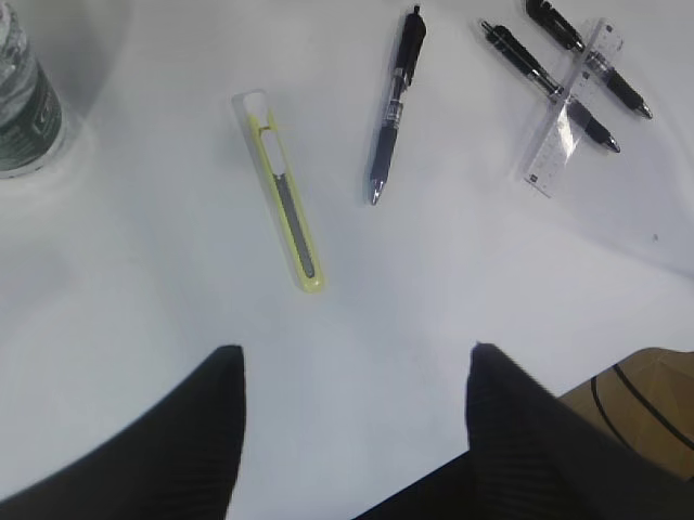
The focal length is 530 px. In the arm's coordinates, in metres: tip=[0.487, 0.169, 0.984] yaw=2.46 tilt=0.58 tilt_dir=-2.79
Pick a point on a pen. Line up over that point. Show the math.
Pen: pixel (415, 29)
Going straight down, the gripper lands at: (239, 334)
Error right in the picture ≈ 0.112 m
Error up in the picture ≈ 0.209 m
Picture right, in the arm's axes = (cos(yaw), sin(yaw)) = (cos(2.46), sin(2.46)) = (-0.777, 0.630)
Picture up, in the arm's axes = (-sin(yaw), cos(yaw)) = (-0.630, -0.777)
Move = error right * picture right + error up * picture up = 0.112 * (-0.777, 0.630) + 0.209 * (-0.630, -0.777) = (-0.219, -0.092) m
New position = tip + move = (0.487, 0.169) + (-0.219, -0.092) = (0.268, 0.077) m
Distance to move = sqrt((-0.219)^2 + (-0.092)^2) = 0.238 m
Lined up before moving (within 0.02 m)? 0.238 >= 0.02, so no
